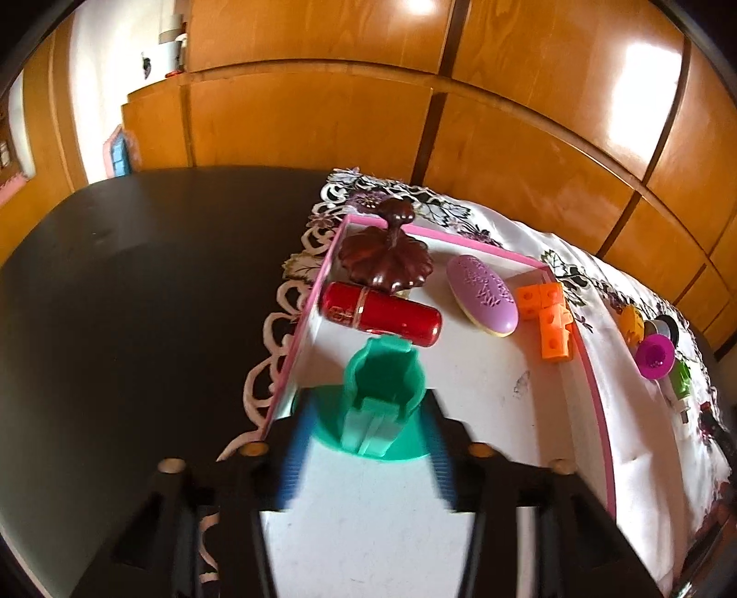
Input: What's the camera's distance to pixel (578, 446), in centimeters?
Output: 13.2
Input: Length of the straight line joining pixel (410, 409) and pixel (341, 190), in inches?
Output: 10.8
